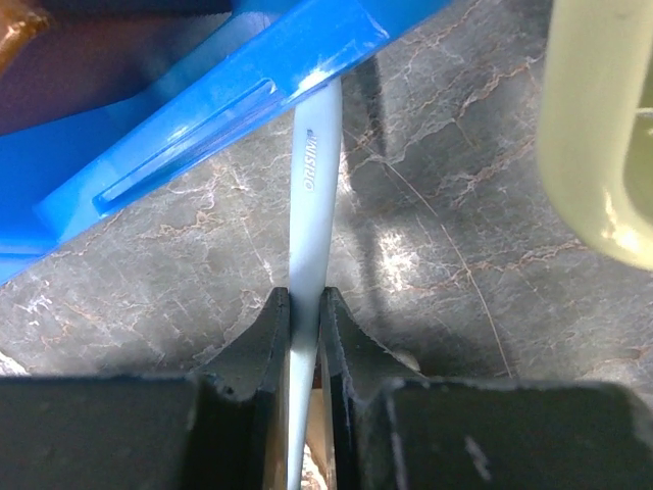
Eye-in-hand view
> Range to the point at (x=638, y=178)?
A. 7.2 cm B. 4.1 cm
A.
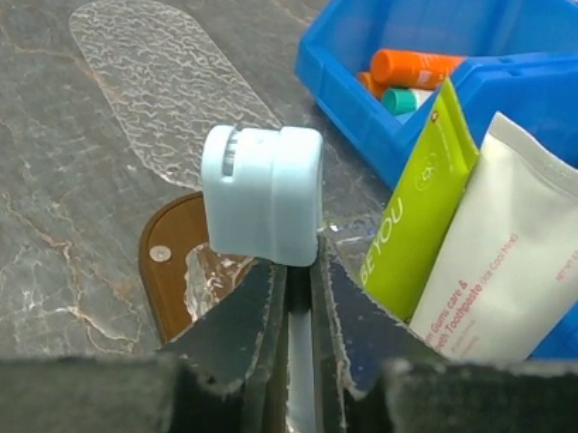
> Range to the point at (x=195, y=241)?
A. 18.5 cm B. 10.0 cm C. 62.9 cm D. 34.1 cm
D.
